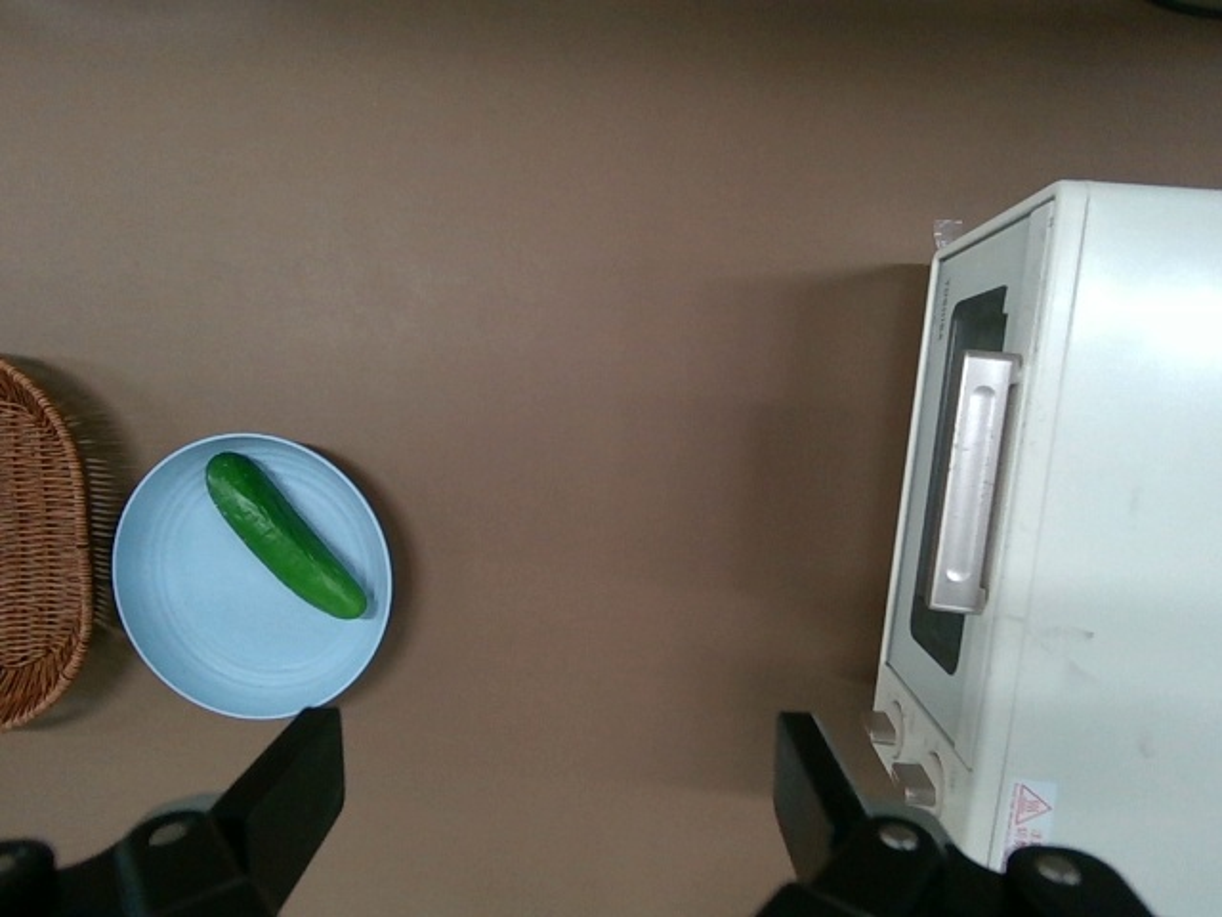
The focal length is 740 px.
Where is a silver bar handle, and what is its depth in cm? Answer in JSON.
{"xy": [957, 577], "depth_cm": 37.6}
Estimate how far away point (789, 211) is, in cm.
54.7
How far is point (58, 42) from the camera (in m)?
0.569
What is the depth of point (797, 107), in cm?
54.1
